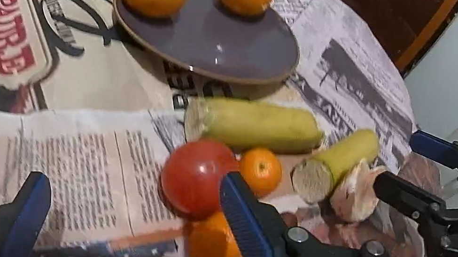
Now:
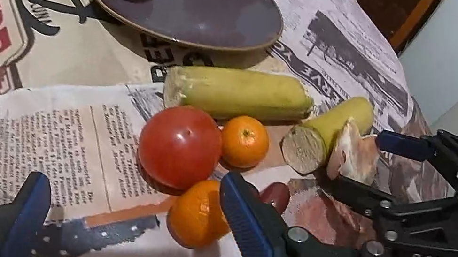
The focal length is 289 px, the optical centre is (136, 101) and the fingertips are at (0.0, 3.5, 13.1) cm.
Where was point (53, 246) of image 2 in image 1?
out of view
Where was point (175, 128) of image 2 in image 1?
[197, 161]
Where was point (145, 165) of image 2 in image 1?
[168, 194]
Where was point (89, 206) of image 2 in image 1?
[112, 230]
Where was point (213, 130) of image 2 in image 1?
[232, 162]
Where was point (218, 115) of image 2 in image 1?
[236, 146]
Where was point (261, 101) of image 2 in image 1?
[277, 134]
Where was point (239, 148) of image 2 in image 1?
[255, 180]
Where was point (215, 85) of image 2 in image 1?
[235, 118]
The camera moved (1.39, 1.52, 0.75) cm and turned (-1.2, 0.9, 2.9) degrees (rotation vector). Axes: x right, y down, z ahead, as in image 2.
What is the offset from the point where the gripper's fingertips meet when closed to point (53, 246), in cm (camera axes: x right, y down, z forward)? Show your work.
Same point in image 1: out of view, so can't triangulate
Depth ≈ 13.7 cm
Right of the camera ≈ -4.5 cm
Down from the camera ≈ 7.9 cm
From the fingertips = (right, down, depth) - fingertips = (-4.5, 7.9, 13.7) - (0.0, 3.5, 13.1) = (-4.5, 4.4, 0.6) cm
Would closing now pinch that exact spot? no
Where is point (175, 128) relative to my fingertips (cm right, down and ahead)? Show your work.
Same point in image 1: (197, 161)
Lens distortion: too large to triangulate
Depth ≈ 15.4 cm
Right of the camera = (x - centre x) * depth / focal length = (175 - 136) * 15.4 / 289 = 2.1 cm
Down from the camera = (y - centre y) * depth / focal length = (128 - 101) * 15.4 / 289 = 1.4 cm
From the fingertips = (right, down, depth) - fingertips = (2.1, 1.4, 15.4) - (0.0, 3.5, 13.1) = (2.1, -2.1, 2.3) cm
Would closing now pinch that exact spot? no
